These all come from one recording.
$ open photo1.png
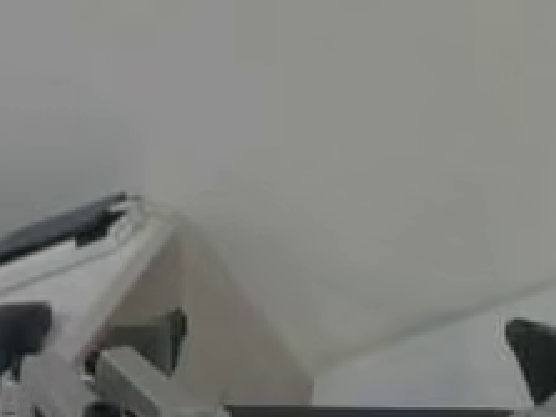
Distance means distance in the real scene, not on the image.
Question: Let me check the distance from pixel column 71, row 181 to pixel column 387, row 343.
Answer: Best guess: 0.345 m.

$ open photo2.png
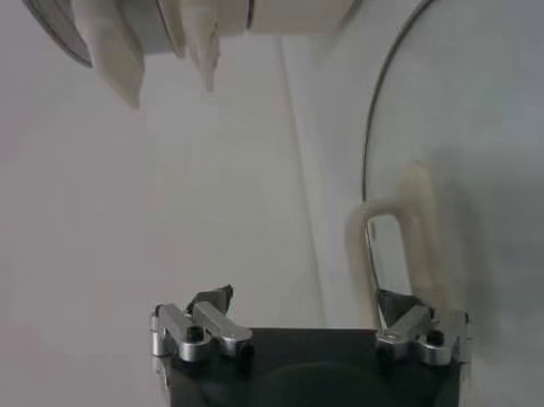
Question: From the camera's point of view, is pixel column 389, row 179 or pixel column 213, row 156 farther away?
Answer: Pixel column 213, row 156 is deeper.

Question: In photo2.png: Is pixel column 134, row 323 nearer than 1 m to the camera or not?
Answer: yes

